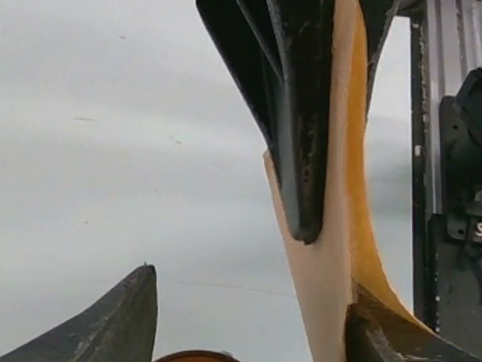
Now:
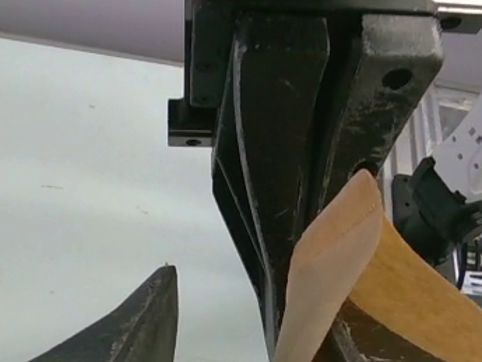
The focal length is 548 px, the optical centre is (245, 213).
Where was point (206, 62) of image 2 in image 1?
moved
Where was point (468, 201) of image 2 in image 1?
out of view
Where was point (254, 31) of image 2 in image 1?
moved
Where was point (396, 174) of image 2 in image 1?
[443, 96]
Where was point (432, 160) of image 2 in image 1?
[481, 71]
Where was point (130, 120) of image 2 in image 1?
[162, 50]
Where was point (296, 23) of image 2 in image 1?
moved
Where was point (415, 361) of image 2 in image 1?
on the gripper
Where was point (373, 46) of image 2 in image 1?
moved
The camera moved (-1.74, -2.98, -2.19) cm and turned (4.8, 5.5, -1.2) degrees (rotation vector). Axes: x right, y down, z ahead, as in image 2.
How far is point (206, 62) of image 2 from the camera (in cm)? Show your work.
Same point in image 1: it moved, so can't triangulate
Estimated depth ≈ 15.3 cm
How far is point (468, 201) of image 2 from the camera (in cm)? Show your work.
Same point in image 1: out of view, so can't triangulate
Estimated depth ≈ 53.1 cm
